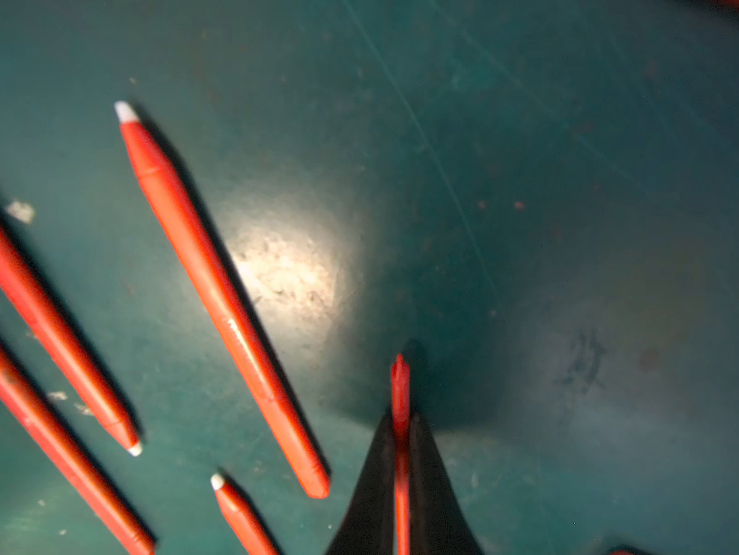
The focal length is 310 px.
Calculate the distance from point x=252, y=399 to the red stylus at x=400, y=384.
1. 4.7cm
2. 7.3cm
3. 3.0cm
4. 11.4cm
1
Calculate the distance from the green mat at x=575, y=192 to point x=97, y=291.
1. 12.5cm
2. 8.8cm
1
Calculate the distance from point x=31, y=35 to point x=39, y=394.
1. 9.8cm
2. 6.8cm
1
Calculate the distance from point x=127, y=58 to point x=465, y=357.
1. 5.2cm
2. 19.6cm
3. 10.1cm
3
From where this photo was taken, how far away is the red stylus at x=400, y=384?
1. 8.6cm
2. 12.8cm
1
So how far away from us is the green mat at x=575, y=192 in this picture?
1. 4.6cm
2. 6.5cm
2
